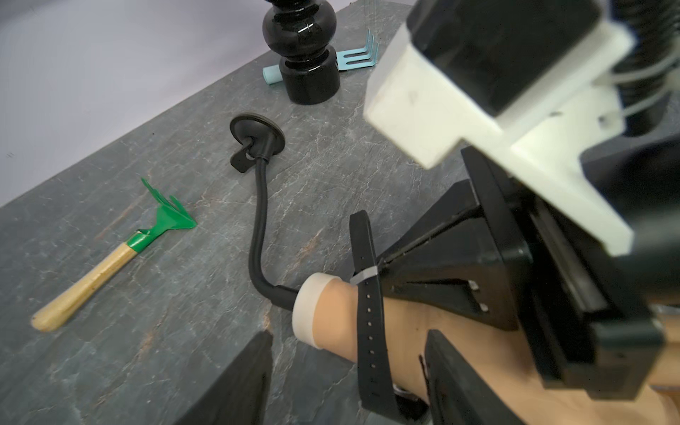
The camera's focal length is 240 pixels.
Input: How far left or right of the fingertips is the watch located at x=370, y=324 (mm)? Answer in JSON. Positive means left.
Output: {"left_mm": -14}
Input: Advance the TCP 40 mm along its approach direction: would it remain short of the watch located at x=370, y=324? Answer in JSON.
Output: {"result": false}
